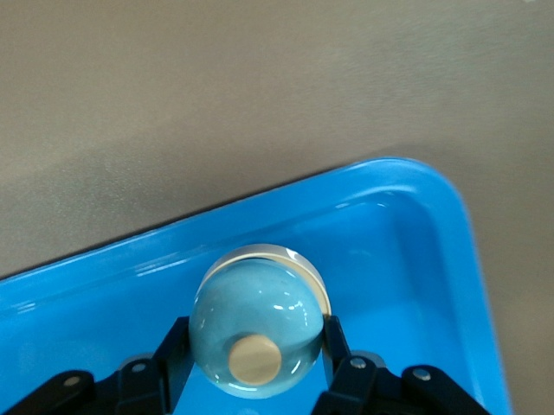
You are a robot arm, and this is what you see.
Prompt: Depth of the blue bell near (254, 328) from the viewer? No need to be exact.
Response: approximately 5 inches

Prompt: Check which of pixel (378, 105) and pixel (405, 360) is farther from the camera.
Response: pixel (405, 360)

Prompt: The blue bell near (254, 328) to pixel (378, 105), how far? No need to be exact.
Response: approximately 5 inches

